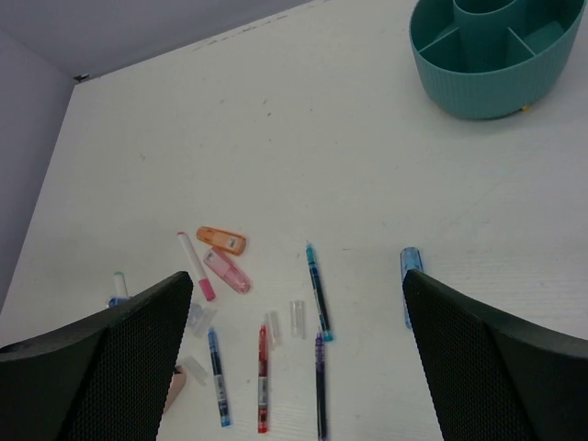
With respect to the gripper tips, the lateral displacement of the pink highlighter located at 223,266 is 10.2cm to the left.
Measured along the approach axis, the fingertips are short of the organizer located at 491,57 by 28.0cm.
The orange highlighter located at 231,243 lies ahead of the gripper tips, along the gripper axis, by 21.1cm.
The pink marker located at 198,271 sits 38.4cm from the gripper's fingertips.
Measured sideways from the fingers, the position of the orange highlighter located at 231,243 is 9.2cm to the left.
